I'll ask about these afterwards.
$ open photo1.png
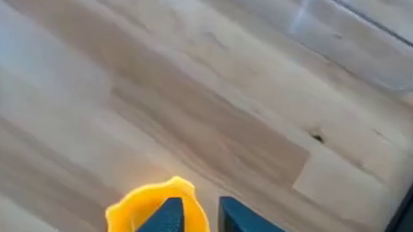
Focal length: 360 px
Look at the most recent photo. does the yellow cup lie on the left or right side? left
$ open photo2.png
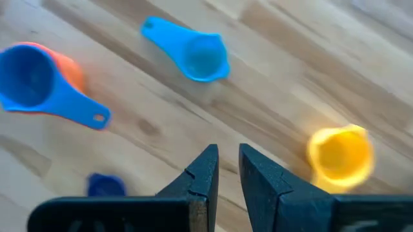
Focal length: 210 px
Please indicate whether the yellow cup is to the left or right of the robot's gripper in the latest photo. right
